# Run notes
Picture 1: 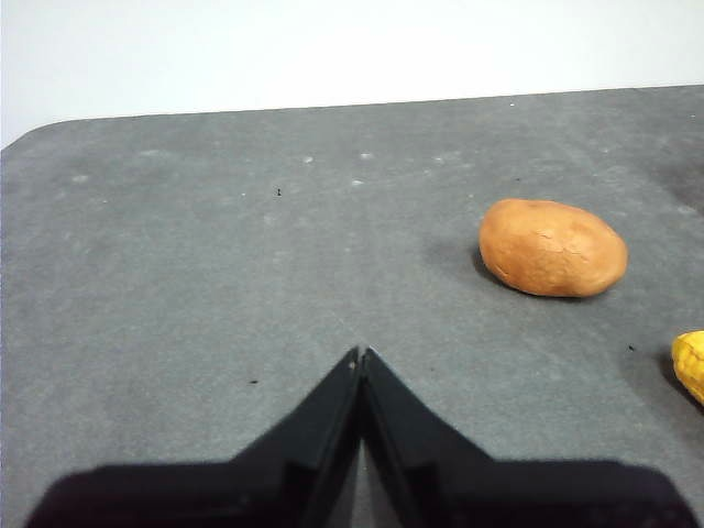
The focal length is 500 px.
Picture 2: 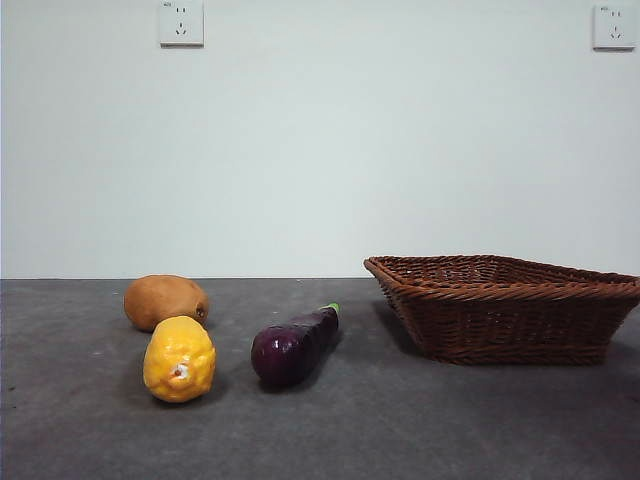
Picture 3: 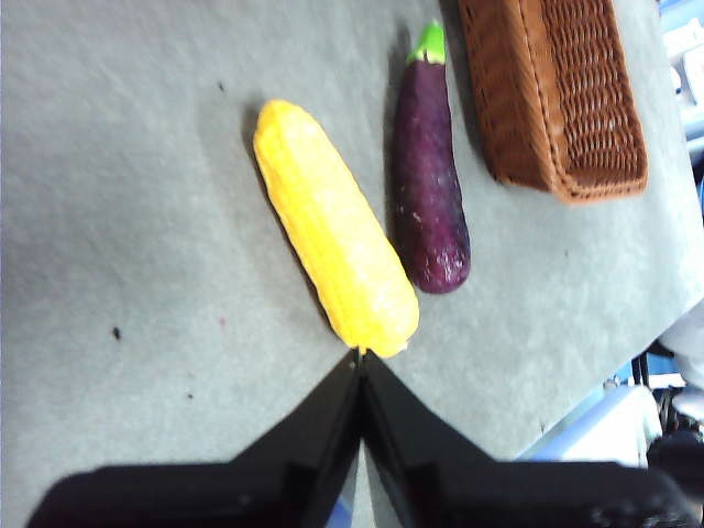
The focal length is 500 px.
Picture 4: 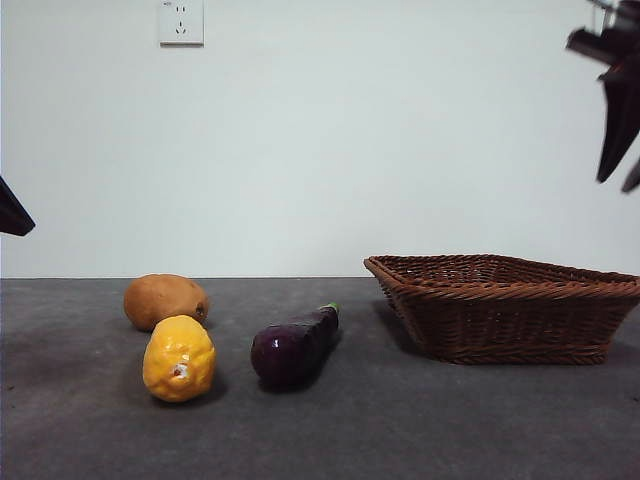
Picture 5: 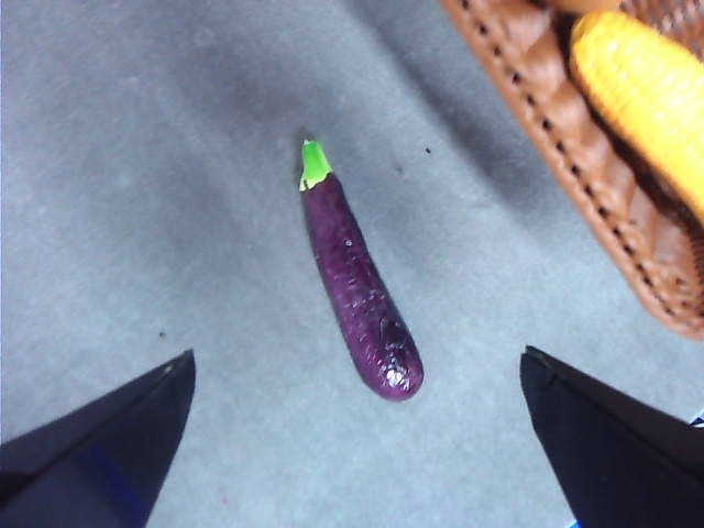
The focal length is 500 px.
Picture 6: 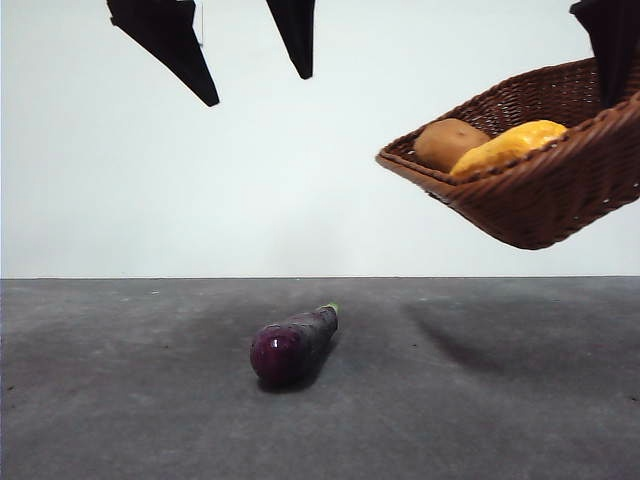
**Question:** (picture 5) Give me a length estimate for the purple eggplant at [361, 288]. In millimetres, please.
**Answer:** approx. 158 millimeters

